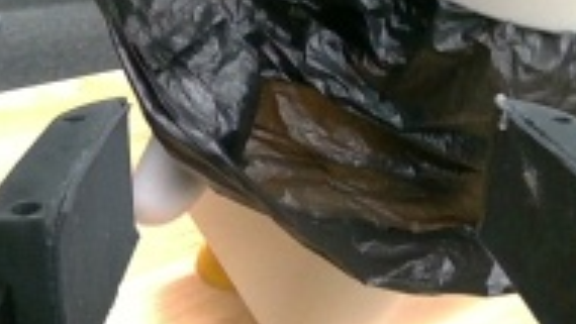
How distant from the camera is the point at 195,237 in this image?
16.63 inches

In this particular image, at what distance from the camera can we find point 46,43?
1.50 metres

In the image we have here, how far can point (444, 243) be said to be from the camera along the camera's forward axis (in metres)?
0.19

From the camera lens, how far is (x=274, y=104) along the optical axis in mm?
180

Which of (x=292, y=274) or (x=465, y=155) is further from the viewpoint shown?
(x=292, y=274)

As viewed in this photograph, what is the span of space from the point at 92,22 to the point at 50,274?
5.397ft

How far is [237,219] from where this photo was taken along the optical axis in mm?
290

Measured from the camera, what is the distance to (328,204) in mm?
185

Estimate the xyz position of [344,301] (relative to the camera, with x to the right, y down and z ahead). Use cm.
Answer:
(2.1, 5.2, 25.7)

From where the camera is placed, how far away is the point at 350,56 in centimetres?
17.1

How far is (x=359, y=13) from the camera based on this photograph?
0.535 ft

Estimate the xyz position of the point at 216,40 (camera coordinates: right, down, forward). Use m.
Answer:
(-0.019, -0.032, 0.168)

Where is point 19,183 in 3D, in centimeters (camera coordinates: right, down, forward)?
(-3.2, 0.2, 7.6)

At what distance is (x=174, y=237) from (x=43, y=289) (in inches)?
13.89

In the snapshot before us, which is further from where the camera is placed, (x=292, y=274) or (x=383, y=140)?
(x=292, y=274)

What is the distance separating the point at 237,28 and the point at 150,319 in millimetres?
237

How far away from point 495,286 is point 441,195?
3.3 centimetres

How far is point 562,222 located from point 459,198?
0.321ft

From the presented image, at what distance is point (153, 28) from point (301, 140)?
5.0 cm

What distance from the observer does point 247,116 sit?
0.552 feet
